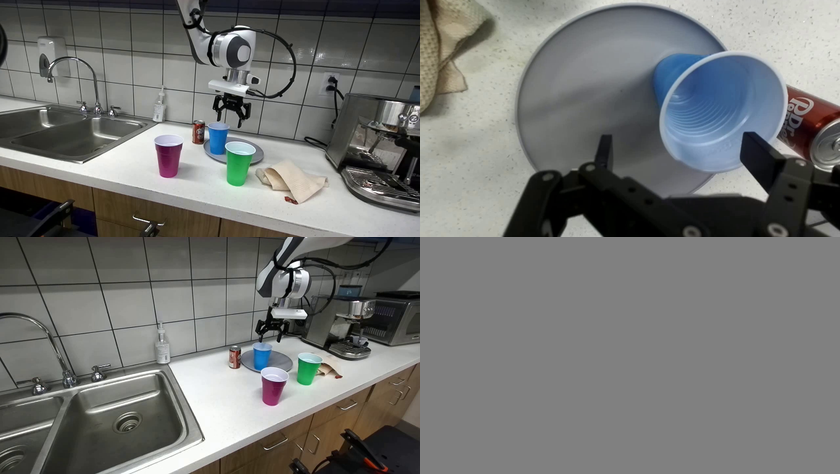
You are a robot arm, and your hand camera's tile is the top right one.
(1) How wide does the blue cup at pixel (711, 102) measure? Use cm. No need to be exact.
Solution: roughly 9 centimetres
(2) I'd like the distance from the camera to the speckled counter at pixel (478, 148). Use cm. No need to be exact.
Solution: roughly 29 centimetres
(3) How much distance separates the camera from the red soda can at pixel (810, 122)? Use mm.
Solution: roughly 216 millimetres
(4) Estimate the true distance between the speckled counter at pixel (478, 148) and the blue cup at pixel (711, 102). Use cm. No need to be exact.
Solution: roughly 28 centimetres
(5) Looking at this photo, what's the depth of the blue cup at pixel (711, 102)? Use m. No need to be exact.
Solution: roughly 0.24 metres
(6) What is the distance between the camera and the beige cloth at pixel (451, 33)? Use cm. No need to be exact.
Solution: roughly 22 centimetres
